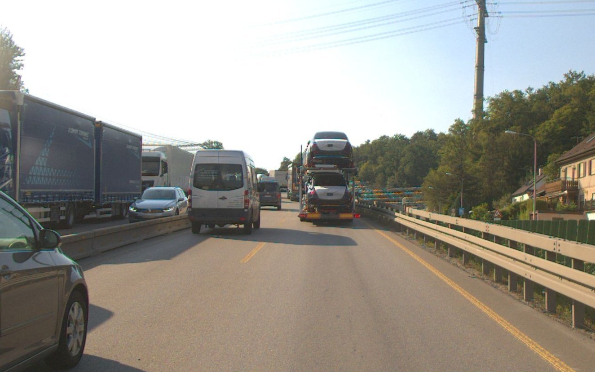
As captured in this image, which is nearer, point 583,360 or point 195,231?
point 583,360

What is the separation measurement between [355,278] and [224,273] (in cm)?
233

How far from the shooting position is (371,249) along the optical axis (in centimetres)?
1796

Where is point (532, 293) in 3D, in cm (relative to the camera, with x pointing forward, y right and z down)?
(1015, 334, 146)

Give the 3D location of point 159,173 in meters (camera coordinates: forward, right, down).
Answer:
(43.92, -8.23, -0.72)

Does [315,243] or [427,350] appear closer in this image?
[427,350]

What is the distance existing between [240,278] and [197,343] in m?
4.89

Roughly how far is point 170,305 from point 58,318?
380 centimetres

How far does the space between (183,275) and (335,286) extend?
2935 millimetres

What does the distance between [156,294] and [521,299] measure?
5148mm

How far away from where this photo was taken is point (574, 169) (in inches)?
2525

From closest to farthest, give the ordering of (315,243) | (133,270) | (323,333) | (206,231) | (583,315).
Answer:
(323,333), (583,315), (133,270), (315,243), (206,231)

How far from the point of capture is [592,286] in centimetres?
735

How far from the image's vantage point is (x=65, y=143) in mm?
25291

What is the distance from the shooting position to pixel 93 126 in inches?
1125

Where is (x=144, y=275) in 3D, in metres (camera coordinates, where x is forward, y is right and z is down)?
(12.70, -2.62, 1.47)

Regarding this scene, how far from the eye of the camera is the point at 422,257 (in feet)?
52.6

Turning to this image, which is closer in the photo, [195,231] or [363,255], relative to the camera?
[363,255]

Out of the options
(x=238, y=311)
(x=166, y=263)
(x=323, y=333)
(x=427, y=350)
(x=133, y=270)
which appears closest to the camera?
(x=427, y=350)

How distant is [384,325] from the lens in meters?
8.09

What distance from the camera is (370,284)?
37.5 feet

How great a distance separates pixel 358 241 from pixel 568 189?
47678 millimetres

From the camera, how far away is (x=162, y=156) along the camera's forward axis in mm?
44268
